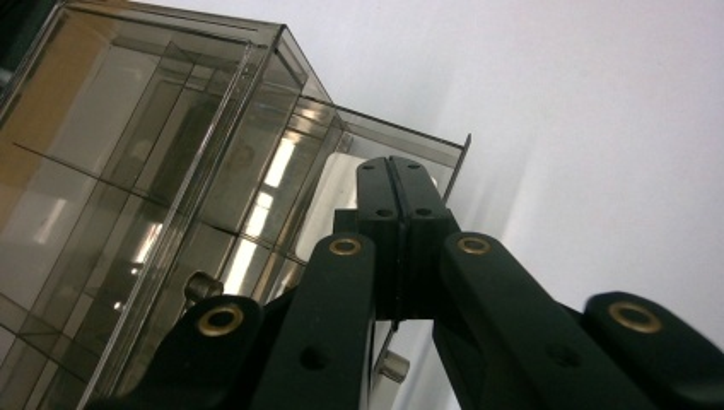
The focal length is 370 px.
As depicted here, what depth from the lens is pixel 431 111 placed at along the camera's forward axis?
0.760ft

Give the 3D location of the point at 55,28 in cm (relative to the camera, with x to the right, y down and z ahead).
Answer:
(-14.9, -8.6, 17.9)

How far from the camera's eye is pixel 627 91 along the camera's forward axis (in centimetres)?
20.5

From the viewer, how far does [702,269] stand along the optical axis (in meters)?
0.17

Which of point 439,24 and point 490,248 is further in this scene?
point 439,24

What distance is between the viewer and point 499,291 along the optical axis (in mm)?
66

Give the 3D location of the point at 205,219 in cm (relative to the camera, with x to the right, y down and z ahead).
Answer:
(-5.9, 0.5, 14.0)

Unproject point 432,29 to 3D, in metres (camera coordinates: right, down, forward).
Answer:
(0.047, -0.117, 0.247)

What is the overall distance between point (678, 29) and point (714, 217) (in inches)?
4.27

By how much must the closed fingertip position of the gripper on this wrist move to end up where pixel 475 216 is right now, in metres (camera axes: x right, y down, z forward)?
(0.054, 0.004, 0.097)

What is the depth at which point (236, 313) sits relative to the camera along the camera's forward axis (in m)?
0.06

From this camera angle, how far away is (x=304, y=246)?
210 mm

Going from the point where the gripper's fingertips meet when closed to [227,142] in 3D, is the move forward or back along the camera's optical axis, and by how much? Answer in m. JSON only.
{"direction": "forward", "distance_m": 0.024}

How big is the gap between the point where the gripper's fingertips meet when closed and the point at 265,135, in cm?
7.7

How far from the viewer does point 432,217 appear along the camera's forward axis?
88mm

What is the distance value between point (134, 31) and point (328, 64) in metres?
0.12

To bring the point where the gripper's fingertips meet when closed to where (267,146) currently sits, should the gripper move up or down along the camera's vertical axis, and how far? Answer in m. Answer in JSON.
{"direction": "up", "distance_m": 0.028}

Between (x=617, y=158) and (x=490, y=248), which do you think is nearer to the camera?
(x=490, y=248)

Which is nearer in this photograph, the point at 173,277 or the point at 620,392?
the point at 620,392

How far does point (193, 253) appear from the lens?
0.453 ft

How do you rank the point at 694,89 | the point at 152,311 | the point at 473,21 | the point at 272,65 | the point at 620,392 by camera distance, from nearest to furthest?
the point at 620,392
the point at 152,311
the point at 272,65
the point at 694,89
the point at 473,21

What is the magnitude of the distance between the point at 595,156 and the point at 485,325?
18.2 cm

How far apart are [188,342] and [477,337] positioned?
48 millimetres

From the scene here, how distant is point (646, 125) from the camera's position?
198mm

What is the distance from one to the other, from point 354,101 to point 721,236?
0.21 m

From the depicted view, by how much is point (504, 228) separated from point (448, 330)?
0.442 feet

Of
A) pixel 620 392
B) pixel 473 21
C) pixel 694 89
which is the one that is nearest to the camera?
pixel 620 392
